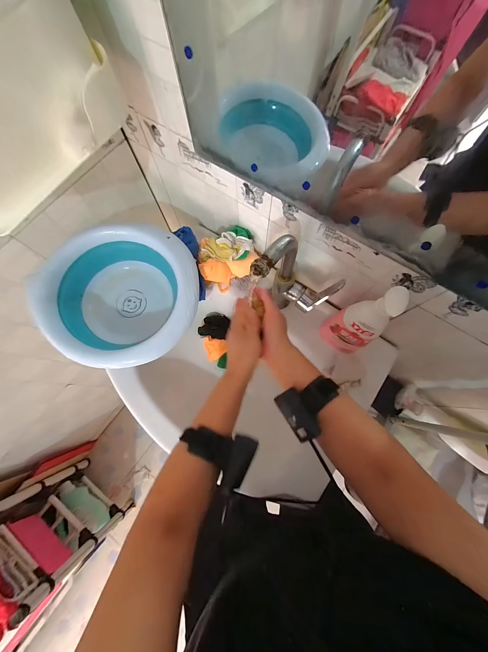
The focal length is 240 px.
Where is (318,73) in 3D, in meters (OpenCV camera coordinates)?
(0.322, -1.089, 1.017)

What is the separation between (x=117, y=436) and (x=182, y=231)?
1.184 m

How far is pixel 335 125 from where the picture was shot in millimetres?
1172

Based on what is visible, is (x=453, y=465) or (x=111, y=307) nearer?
(x=111, y=307)

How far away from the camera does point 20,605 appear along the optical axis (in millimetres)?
561

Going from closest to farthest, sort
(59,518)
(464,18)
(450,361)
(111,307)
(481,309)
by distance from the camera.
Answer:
(481,309) < (450,361) < (111,307) < (59,518) < (464,18)

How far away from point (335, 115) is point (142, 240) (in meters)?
1.241

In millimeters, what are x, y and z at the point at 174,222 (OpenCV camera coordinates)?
(-209, -314, 711)

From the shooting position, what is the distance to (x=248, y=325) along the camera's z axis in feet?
1.302

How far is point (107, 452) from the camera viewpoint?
1.205 metres

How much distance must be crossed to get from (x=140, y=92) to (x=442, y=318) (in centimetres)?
61.3

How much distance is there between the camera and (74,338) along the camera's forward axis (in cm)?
44.9

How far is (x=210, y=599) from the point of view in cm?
38.6

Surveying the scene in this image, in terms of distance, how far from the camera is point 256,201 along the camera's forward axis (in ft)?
1.393

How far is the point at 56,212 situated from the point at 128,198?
0.580 feet

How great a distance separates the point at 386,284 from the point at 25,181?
533mm

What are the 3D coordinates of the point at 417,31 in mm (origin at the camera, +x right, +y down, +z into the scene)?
(852, -1446, 1159)

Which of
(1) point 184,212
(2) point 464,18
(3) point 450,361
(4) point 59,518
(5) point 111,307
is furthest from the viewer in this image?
(2) point 464,18

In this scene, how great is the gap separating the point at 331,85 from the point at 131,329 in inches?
53.07

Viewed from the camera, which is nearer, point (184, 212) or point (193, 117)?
point (193, 117)

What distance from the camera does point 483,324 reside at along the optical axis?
34.4 centimetres

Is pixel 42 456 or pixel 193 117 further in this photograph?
pixel 42 456

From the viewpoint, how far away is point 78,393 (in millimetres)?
876
